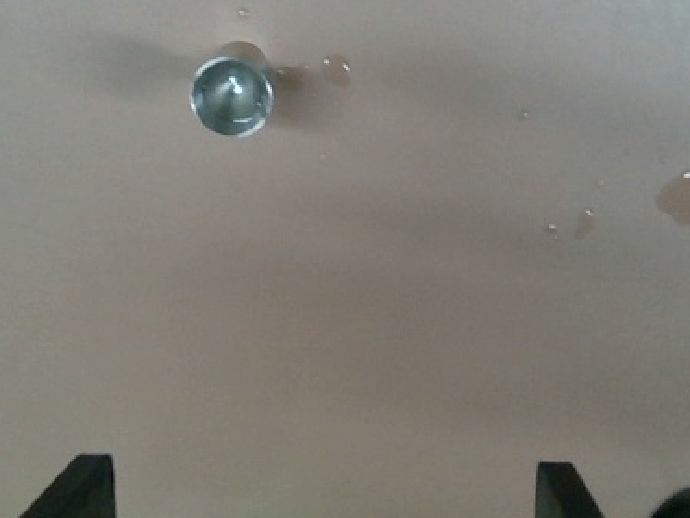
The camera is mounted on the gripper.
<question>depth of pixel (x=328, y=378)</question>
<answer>~65.1 centimeters.</answer>
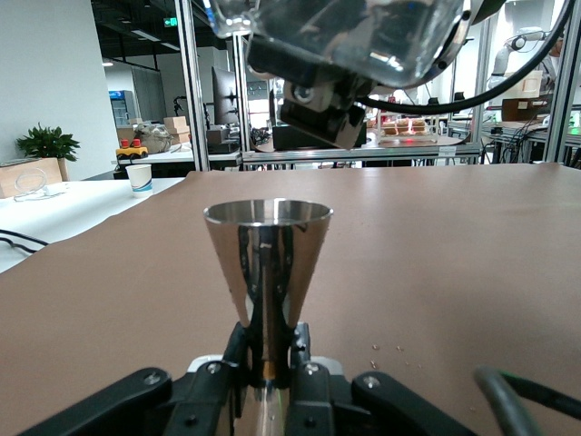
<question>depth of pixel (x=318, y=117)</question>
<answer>~24.3 centimeters.</answer>
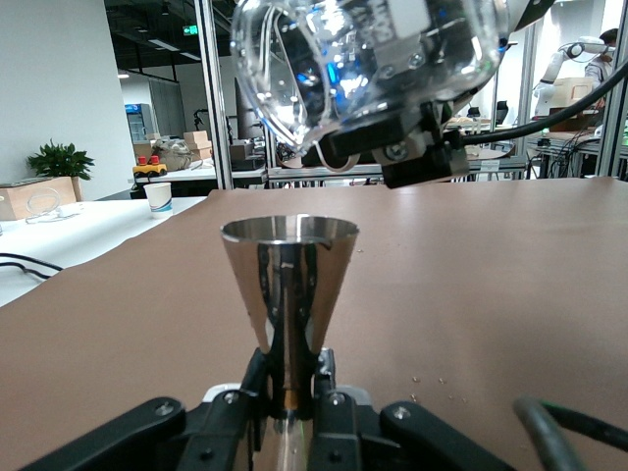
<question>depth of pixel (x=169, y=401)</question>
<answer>~11.4 centimeters.</answer>
